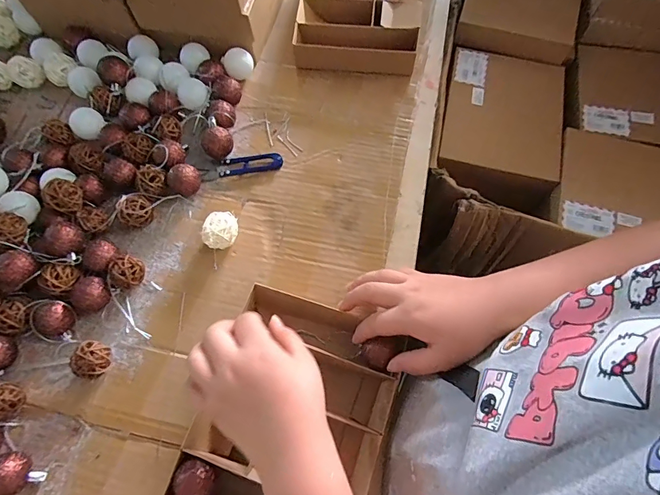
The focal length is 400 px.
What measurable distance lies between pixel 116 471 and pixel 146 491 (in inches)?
1.44

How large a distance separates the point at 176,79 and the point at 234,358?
1.313 ft

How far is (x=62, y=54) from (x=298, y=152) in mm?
365

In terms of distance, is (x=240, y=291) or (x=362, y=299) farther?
(x=240, y=291)

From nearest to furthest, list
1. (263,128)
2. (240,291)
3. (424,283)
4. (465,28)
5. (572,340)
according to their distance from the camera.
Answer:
(572,340) → (424,283) → (240,291) → (263,128) → (465,28)

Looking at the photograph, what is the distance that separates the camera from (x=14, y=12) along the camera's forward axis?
0.572 meters

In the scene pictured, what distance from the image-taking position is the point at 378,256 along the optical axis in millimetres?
455

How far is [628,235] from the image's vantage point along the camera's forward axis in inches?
14.05

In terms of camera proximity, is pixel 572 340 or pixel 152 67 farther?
pixel 152 67

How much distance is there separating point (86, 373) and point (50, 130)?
0.306 metres

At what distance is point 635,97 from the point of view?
25.63 inches

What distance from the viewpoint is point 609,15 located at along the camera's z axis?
57.8 cm

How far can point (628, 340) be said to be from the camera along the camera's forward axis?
0.705 feet

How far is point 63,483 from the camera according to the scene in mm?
380

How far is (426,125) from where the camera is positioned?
529 millimetres

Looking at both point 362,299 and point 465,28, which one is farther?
point 465,28

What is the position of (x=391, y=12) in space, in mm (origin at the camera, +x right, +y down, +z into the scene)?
(85, -328, 557)

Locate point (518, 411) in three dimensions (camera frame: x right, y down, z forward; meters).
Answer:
(0.118, 0.102, 0.250)

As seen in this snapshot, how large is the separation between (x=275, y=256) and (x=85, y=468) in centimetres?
27.8

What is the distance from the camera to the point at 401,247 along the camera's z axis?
0.461 metres

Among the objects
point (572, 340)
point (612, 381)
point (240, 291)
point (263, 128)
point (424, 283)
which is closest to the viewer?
point (612, 381)

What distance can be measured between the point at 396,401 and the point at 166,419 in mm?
229

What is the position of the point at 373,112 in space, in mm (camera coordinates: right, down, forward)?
(58, -183, 538)
